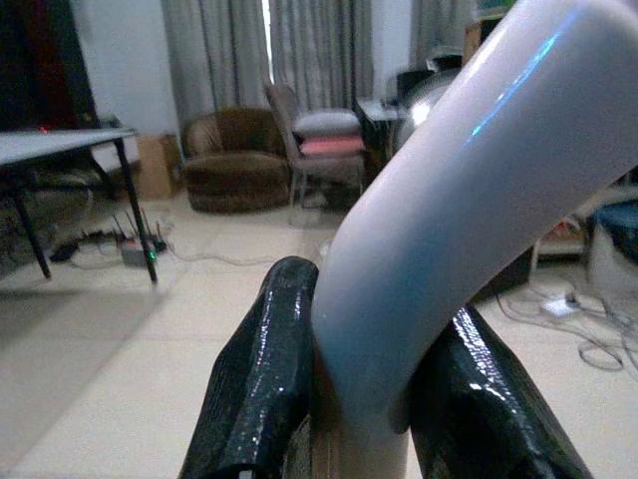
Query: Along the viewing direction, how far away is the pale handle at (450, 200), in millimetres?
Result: approximately 58 mm
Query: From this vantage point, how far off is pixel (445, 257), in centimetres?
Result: approximately 5.9 cm
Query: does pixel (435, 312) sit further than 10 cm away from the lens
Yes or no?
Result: no
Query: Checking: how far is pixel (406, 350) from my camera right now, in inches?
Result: approximately 2.5 in
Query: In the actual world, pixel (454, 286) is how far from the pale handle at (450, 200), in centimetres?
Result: approximately 1.3 cm
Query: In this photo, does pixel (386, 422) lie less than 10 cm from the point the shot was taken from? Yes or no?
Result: yes
